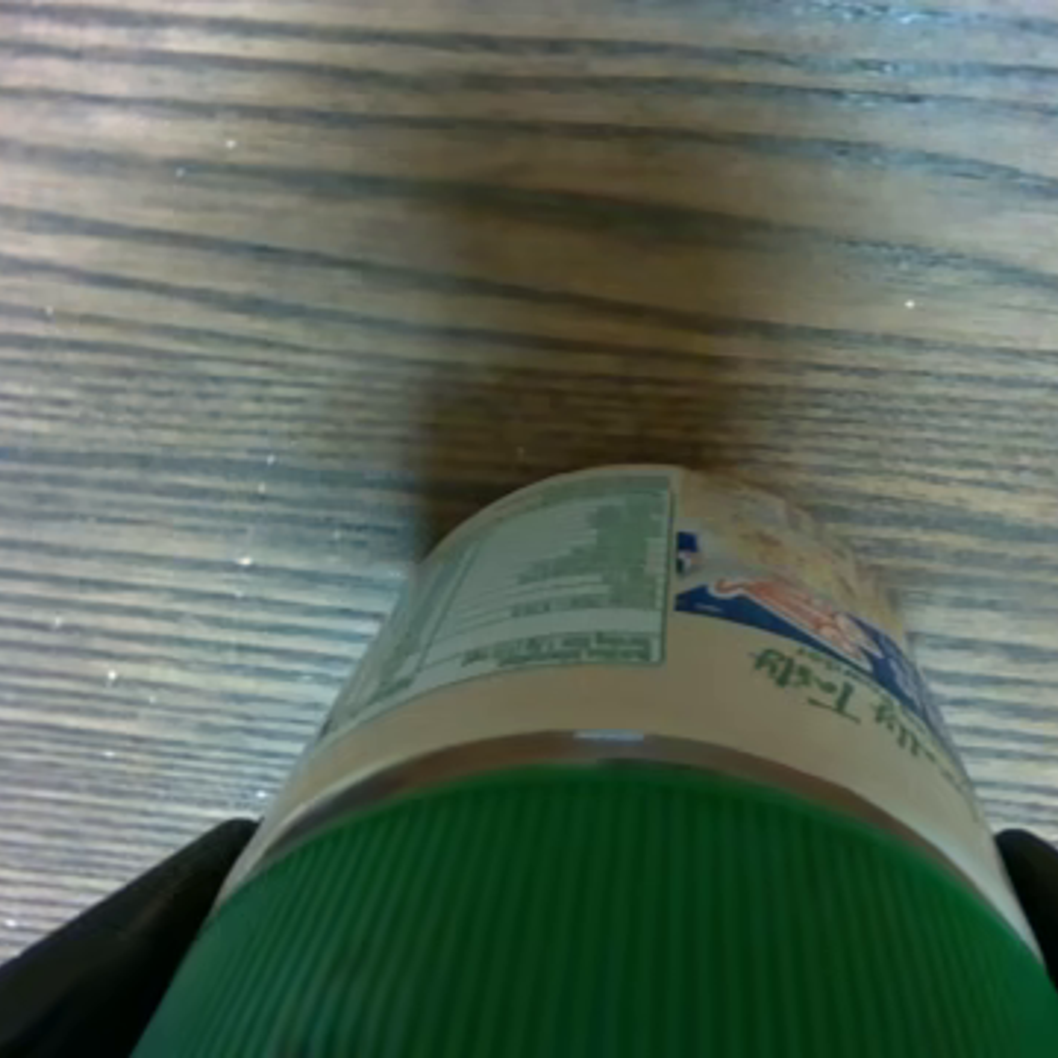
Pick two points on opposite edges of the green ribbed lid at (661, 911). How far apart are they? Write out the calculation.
True span ≈ 5.1 cm
Opposite edges: (218, 911), (991, 911)
Span in the image = 991 − 218 = 773 px
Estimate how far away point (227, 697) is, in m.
0.132
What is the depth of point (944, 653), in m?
0.124
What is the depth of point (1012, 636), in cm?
12.2
